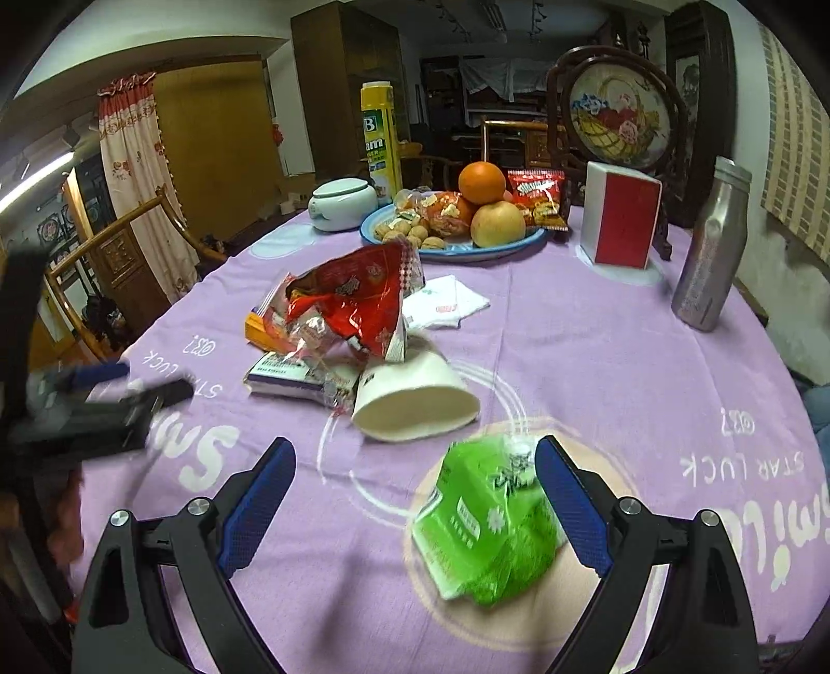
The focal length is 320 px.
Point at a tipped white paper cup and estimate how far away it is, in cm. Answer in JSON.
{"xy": [415, 400], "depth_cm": 20.8}
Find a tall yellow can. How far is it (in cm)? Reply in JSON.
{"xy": [381, 144], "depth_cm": 52.1}
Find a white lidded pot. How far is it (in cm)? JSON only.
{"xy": [343, 202], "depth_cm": 52.8}
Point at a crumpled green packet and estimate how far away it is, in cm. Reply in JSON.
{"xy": [486, 523], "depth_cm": 12.8}
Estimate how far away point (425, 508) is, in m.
0.17
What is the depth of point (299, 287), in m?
0.22
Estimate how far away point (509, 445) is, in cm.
16.6
